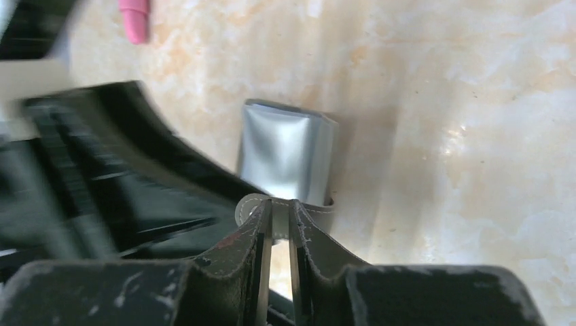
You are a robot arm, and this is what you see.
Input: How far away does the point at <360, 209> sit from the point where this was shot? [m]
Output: About 0.214 meters
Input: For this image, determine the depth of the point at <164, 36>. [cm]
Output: About 35.1 centimeters
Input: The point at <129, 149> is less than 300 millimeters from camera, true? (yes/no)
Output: Yes
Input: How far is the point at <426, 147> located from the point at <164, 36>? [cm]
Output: About 32.3 centimeters
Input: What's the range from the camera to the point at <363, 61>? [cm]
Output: About 20.4 centimeters
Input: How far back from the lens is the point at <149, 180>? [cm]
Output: About 13.6 centimeters
